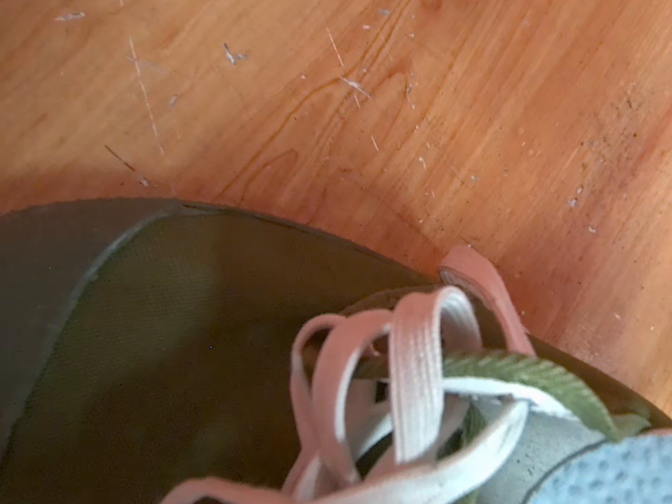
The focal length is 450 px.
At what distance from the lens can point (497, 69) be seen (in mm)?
184

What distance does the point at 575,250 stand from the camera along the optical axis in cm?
17.9

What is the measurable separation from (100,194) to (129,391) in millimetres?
74

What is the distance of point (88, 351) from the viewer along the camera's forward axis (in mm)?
122

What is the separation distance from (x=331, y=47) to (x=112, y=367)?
0.413 feet

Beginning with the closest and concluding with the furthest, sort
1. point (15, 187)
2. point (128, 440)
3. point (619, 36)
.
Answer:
point (128, 440), point (15, 187), point (619, 36)

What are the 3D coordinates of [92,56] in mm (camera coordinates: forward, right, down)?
(174, -77, -59)

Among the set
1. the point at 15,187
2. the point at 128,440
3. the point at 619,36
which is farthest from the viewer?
the point at 619,36

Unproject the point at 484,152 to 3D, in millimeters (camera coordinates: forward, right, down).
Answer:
(180, 61, -38)

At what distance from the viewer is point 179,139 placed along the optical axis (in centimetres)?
17.3

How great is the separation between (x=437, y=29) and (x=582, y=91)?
0.07 metres

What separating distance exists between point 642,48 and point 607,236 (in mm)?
86

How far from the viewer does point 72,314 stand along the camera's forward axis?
0.12 m

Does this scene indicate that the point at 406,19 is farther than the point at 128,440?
Yes

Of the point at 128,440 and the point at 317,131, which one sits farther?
the point at 317,131

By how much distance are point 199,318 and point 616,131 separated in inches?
7.23

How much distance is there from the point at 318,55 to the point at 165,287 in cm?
10.2

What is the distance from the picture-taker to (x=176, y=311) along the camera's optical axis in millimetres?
121

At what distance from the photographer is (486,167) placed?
0.589 ft

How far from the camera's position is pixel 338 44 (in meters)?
0.18

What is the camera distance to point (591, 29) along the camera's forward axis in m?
0.19

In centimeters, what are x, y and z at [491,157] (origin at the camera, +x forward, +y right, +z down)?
(18.0, 6.5, -3.6)

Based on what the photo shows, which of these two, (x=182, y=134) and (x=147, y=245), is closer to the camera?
(x=147, y=245)
